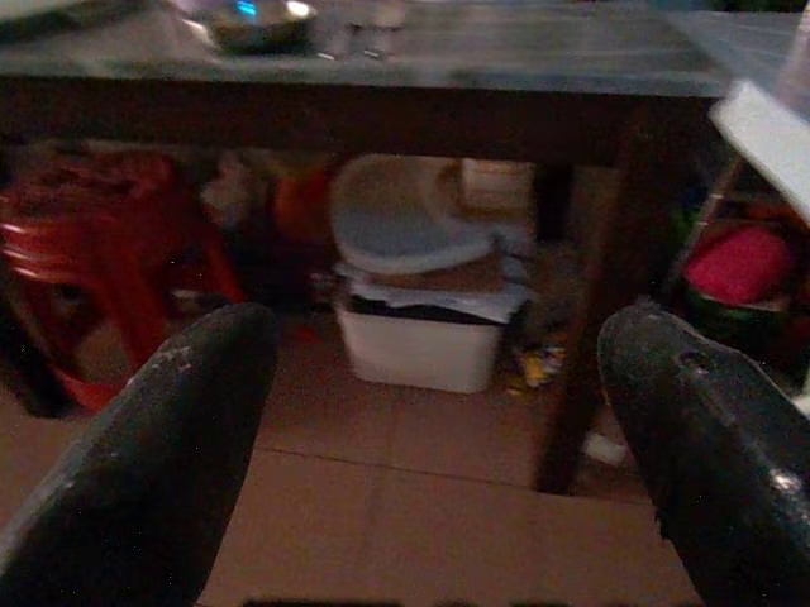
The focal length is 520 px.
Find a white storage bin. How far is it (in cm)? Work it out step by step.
Location: (424, 334)
Endpoints: (343, 341), (494, 362)
Size in pixels = sqrt((494 - 343)^2 + (362 - 341)^2) = 152 px
Physical size: about 29.9 cm
Distance from the camera = focal length * physical size / size in pixels = 520 * 29.9 / 152 = 102.3 cm
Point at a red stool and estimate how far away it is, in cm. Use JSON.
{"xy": [103, 253], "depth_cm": 82.6}
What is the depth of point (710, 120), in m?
0.44
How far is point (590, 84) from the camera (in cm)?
42.4
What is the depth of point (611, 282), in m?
0.58
